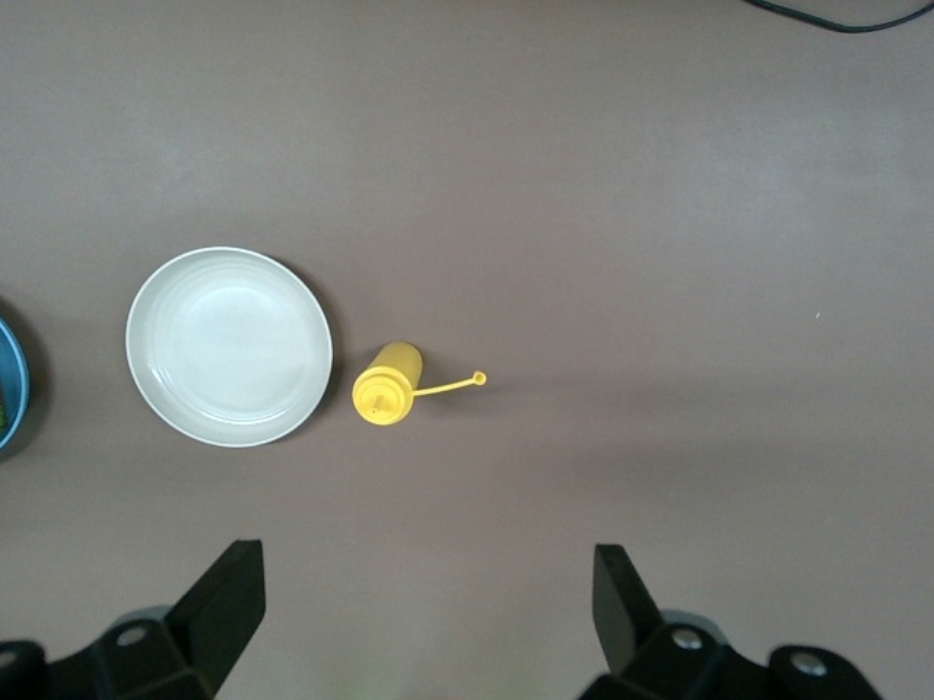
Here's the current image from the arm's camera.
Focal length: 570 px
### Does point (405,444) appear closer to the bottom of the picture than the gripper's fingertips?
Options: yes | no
no

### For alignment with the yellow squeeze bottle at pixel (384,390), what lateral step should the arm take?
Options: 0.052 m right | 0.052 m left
0.052 m left

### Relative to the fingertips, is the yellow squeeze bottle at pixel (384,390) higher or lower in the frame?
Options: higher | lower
higher

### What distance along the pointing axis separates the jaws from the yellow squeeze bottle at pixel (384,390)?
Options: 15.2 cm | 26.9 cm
26.9 cm

